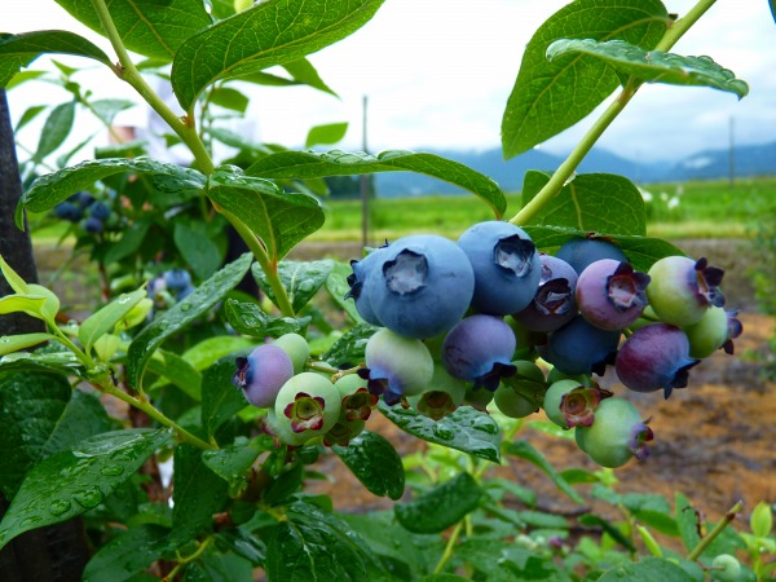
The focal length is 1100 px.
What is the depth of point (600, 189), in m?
0.246
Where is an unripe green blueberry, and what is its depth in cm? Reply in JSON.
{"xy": [396, 366], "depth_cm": 17.0}
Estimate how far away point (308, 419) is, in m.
0.187
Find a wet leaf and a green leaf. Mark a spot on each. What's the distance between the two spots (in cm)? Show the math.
Wet leaf: at (450, 430), depth ≈ 21.8 cm
Green leaf: at (380, 166), depth ≈ 20.7 cm
Difference in the image plane ≈ 5.3 cm
Depth difference = 21.8 - 20.7 = 1.1 cm
Distance = √(difference in the image plane² + depth difference²) = √(5.3² + 1.1²) = 5.4 cm
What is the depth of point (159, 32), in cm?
24.3
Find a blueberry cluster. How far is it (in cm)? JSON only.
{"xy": [534, 318], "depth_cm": 18.0}
